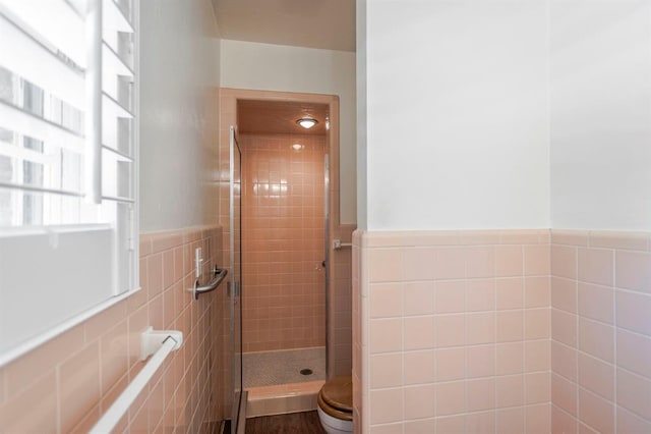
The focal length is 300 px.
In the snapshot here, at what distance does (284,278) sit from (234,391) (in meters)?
1.48

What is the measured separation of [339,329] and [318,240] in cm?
114

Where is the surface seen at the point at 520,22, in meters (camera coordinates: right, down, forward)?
(0.65, -0.64, 1.01)

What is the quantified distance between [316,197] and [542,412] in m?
2.45

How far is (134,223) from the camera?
0.57 metres

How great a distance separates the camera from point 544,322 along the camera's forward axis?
3.31ft

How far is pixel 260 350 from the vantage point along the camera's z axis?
292 cm

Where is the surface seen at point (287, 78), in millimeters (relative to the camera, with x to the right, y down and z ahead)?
(-261, -944, 2072)

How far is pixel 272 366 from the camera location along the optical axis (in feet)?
8.65

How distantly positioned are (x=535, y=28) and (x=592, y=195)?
1.94 ft

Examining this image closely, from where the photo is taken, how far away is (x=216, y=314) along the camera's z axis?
1730 mm

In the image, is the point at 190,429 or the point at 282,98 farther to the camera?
the point at 282,98

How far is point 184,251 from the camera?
991 millimetres

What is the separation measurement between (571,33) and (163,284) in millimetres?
1406

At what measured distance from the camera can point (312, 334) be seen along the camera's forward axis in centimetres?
303

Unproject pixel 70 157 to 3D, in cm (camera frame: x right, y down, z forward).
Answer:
(-34, -8, 40)

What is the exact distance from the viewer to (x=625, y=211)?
2.58 feet

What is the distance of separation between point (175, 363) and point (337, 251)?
4.58ft

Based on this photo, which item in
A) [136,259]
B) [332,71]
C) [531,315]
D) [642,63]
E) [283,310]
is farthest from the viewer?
[283,310]

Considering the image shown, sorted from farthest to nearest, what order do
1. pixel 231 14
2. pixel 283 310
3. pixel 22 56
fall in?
pixel 283 310 > pixel 231 14 > pixel 22 56

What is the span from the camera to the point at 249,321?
293 centimetres

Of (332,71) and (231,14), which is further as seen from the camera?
(332,71)

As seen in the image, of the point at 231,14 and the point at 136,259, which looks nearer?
the point at 136,259
